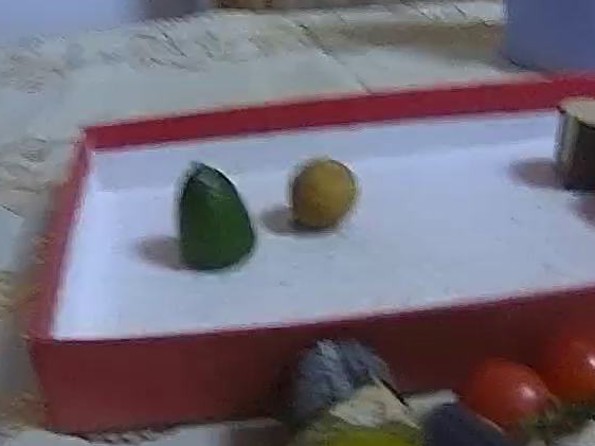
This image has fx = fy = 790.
Which way would you flick the green avocado-shaped fruit seen at x=216, y=231, left or right from the camera's view, to shrink its gap to the tan round fruit seen at x=322, y=188?
right

Placing cropped thumbnails of the tan round fruit seen at x=322, y=188 and the green avocado-shaped fruit seen at x=216, y=231 side by side in their original left-to-right order, which would be at the right end, the tan round fruit seen at x=322, y=188 or the green avocado-shaped fruit seen at x=216, y=231?
the tan round fruit

Turning the picture 90 degrees clockwise into portrait, which half would hold the red-walled white tray seen at x=463, y=254, the top or bottom?
bottom

Would it be wrong to say the part of the red-walled white tray seen at x=463, y=254 is in the right half of the picture?
no

